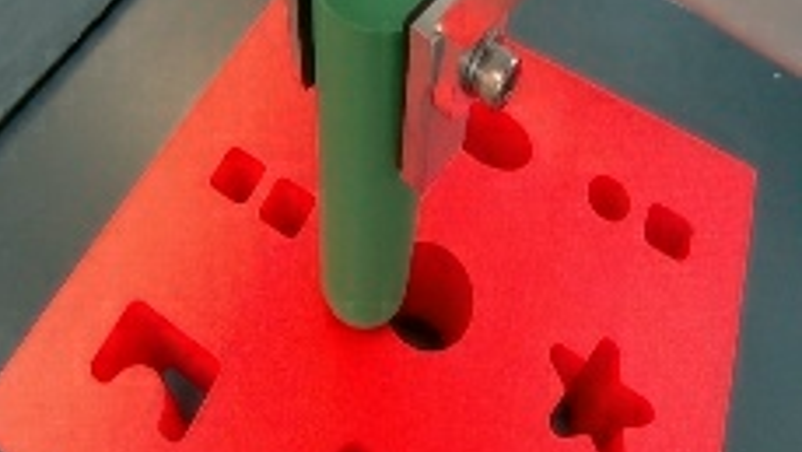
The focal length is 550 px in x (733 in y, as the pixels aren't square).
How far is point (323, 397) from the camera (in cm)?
18.9
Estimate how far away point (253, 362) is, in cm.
19.4
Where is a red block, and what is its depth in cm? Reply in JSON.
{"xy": [537, 432], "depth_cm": 18.6}
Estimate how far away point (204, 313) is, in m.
0.201
